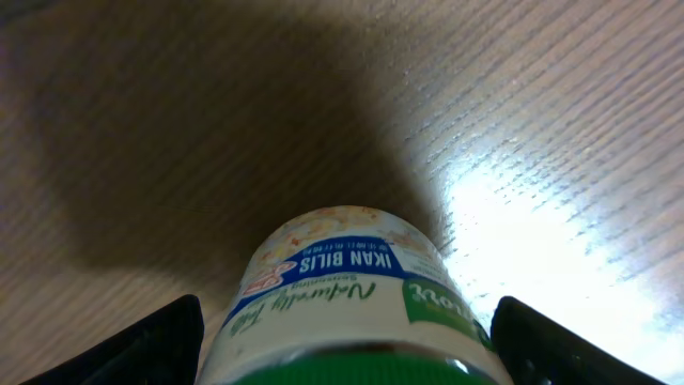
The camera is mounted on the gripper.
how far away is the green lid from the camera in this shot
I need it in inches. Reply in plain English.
Maybe 2 in.
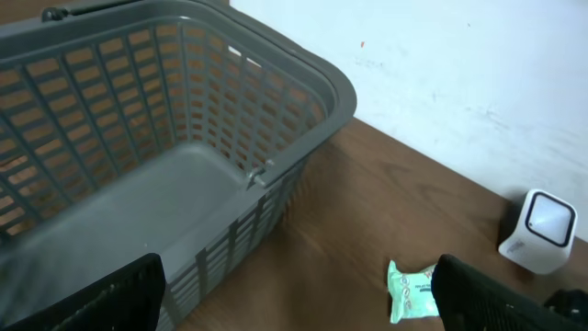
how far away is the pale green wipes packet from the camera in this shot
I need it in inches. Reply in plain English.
Maybe 17 in.
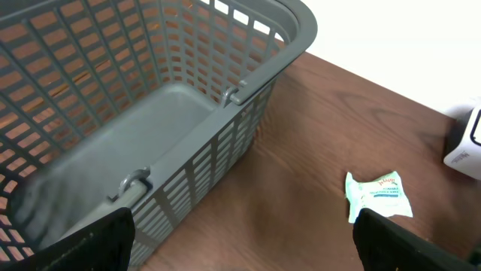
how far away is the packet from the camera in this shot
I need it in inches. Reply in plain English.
Maybe 17 in.
